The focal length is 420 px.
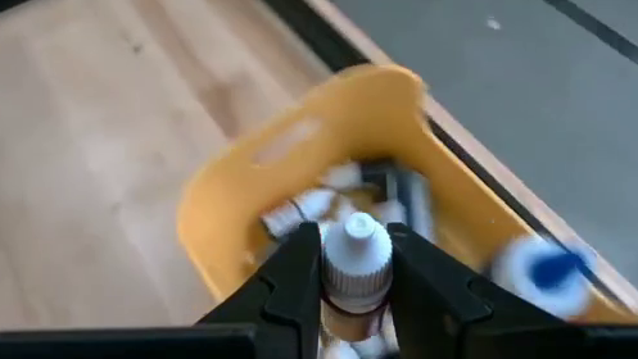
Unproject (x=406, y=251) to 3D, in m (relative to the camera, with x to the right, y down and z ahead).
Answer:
(0.018, 0.015, 0.086)

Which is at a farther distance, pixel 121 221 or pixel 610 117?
pixel 610 117

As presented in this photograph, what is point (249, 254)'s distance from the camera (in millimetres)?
250

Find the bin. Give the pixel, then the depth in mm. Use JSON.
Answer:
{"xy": [284, 155], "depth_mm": 228}

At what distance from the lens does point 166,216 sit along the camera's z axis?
0.882ft

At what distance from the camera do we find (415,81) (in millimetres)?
215

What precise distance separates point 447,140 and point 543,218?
0.08 metres

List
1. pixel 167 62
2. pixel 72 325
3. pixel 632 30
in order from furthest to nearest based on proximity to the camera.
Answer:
pixel 632 30
pixel 167 62
pixel 72 325

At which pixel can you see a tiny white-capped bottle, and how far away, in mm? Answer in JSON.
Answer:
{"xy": [356, 266], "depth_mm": 87}

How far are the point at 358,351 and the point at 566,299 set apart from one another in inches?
3.96

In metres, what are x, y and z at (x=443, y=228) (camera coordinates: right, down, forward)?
(0.075, 0.030, 0.252)

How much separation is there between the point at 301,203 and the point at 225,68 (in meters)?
0.14

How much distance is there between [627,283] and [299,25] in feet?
0.92

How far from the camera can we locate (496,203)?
21.2cm

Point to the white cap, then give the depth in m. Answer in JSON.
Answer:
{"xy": [354, 305], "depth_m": 0.093}

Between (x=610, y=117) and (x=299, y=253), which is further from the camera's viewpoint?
(x=610, y=117)

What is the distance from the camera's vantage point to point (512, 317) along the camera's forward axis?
2.37 inches

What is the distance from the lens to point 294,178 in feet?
0.82

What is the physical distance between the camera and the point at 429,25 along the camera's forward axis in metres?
1.51

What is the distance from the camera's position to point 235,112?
1.000 feet
